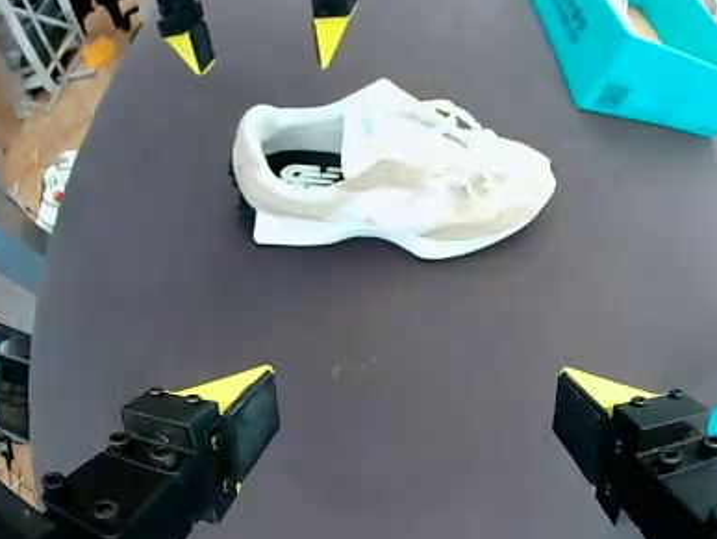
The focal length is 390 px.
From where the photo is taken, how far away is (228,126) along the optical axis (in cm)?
39.8

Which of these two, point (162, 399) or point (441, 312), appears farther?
point (441, 312)

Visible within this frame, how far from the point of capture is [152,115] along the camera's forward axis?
404mm

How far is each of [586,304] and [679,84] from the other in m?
0.330

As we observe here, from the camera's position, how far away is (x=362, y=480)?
0.290m

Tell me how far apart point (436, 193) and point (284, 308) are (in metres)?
0.161

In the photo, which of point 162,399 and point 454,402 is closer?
point 162,399

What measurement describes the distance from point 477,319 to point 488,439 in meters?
0.109

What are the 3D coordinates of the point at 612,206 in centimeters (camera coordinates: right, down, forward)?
(28.7, -6.8, 37.3)

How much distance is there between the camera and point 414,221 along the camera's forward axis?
0.999 feet

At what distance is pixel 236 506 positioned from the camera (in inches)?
11.02

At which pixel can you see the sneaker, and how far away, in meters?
[391, 167], 0.258 meters

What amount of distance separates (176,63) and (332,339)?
41.3 centimetres

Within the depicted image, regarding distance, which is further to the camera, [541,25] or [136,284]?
[541,25]

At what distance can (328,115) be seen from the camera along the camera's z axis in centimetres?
30.0

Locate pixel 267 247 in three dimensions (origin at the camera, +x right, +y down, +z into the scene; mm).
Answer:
(-84, -19, 354)

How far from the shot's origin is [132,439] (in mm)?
69

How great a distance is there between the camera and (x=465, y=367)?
1.051 ft
